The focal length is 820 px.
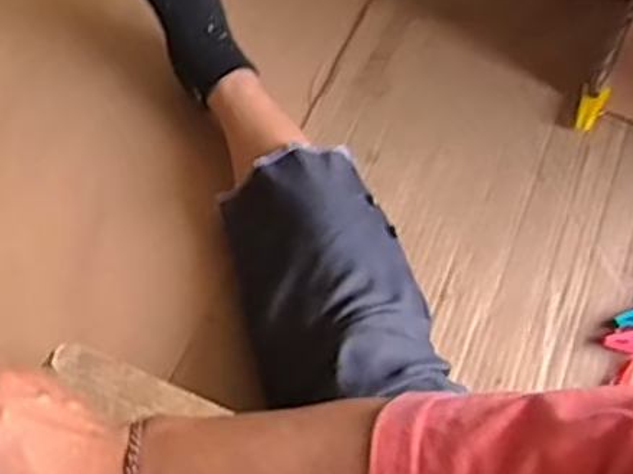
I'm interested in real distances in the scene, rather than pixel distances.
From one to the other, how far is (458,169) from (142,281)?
1.050 ft

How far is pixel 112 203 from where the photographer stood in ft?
2.578

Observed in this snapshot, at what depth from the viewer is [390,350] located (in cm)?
60.4

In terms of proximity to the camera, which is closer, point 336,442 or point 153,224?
point 336,442

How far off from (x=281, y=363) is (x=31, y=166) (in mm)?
344

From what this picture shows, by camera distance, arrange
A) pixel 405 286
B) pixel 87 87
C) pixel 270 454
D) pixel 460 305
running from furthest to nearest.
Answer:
1. pixel 87 87
2. pixel 460 305
3. pixel 405 286
4. pixel 270 454

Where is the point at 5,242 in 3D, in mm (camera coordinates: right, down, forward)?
(-295, 5, 759)

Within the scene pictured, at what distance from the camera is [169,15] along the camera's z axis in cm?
75.1

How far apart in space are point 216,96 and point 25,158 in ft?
0.688

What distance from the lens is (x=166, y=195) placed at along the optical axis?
78.7 centimetres

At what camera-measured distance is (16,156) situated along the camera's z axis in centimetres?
80.1

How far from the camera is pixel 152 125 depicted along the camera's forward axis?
814mm

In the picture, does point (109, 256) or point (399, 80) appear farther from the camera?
point (399, 80)

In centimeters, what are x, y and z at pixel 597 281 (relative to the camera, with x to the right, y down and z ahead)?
(25.1, 4.0, 76.7)

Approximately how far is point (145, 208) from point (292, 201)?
0.171 metres

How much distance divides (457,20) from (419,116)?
13.8cm

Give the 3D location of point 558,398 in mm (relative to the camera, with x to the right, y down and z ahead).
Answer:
(96, 64, 338)

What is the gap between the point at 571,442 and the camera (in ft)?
1.050

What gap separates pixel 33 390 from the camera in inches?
14.06

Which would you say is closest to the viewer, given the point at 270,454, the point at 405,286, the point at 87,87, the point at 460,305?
the point at 270,454

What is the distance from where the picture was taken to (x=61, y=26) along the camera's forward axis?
33.83 inches

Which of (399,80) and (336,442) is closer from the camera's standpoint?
(336,442)

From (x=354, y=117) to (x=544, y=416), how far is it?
532mm
